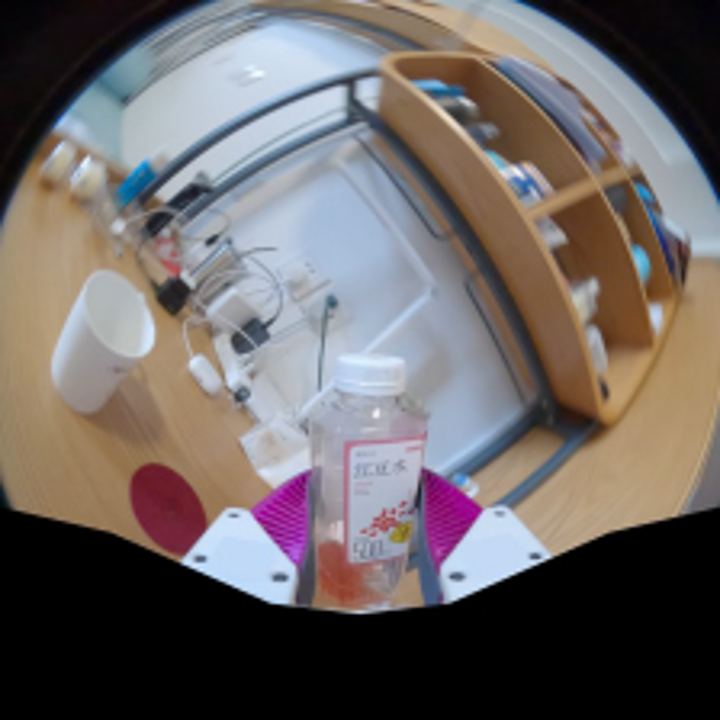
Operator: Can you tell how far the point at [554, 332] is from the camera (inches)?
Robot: 15.7
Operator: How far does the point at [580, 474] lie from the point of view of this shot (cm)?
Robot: 36.3
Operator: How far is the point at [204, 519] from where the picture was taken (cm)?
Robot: 20.3
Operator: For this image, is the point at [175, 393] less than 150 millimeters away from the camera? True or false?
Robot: false
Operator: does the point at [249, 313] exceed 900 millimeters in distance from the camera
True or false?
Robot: false
